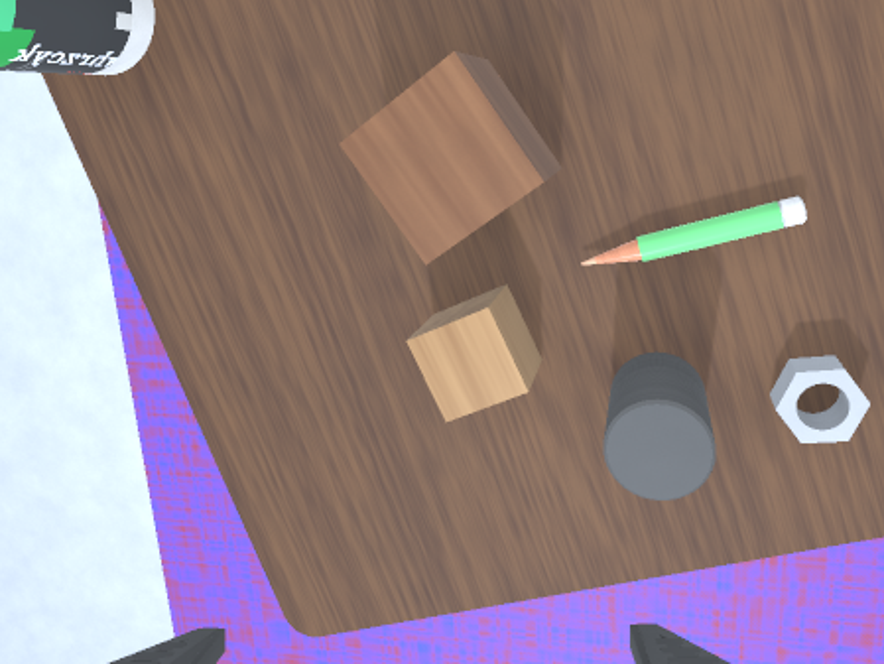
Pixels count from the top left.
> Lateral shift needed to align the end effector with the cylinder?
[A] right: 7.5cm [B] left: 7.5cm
[A] right: 7.5cm
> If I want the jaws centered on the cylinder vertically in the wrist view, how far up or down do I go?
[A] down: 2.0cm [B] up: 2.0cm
[B] up: 2.0cm
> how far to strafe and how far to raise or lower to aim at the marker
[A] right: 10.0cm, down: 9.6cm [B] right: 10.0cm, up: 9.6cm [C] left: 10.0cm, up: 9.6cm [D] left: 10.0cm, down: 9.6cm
[B] right: 10.0cm, up: 9.6cm
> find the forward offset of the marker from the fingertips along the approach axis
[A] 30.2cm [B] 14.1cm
[B] 14.1cm
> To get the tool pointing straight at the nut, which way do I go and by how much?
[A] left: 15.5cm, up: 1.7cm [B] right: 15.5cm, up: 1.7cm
[B] right: 15.5cm, up: 1.7cm
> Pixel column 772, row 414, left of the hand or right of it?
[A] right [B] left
[A] right
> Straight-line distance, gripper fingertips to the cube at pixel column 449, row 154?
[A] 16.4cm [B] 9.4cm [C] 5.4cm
[A] 16.4cm
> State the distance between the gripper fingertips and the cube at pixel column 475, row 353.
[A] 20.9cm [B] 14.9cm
[B] 14.9cm
